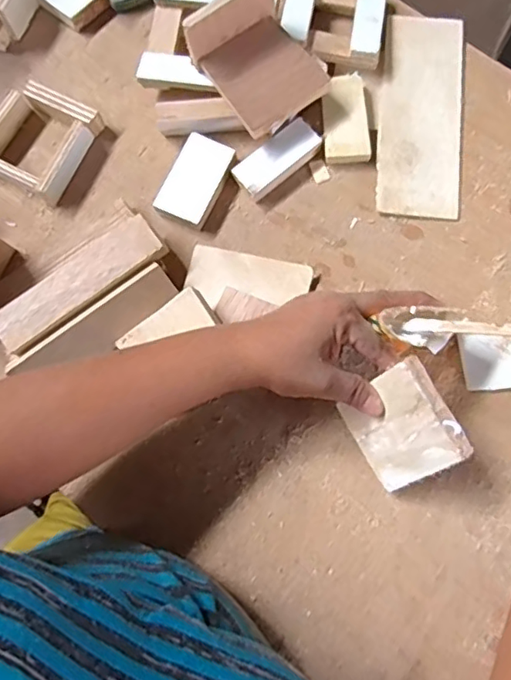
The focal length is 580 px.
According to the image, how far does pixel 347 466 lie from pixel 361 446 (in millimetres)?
21

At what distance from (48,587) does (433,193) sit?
40.0cm

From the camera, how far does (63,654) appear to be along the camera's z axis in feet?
0.85

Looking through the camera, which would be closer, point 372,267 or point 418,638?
point 418,638

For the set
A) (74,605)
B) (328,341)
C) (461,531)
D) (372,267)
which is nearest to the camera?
(74,605)

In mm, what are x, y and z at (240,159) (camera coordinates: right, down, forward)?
(-13, -157, 495)

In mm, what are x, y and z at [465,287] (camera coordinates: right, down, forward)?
(175, -44, 474)

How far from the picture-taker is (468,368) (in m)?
0.46

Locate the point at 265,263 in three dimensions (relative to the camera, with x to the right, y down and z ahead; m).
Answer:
(0.008, -0.065, 0.486)

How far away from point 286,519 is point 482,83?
41.4 cm

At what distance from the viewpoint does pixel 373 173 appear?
19.45 inches

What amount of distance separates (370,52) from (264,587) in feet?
1.46

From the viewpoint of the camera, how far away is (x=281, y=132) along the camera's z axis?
49.3 centimetres

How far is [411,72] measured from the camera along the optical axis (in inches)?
19.86

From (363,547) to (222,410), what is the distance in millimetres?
148

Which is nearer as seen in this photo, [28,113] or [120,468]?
[120,468]

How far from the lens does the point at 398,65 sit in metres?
0.51

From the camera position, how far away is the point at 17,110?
51.4 centimetres

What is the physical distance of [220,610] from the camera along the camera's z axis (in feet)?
1.25

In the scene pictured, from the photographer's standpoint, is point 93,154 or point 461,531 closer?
point 461,531

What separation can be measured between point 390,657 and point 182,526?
177 millimetres

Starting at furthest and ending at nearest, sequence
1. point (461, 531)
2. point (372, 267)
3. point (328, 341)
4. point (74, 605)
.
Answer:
point (372, 267), point (461, 531), point (328, 341), point (74, 605)

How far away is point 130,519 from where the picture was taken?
460mm
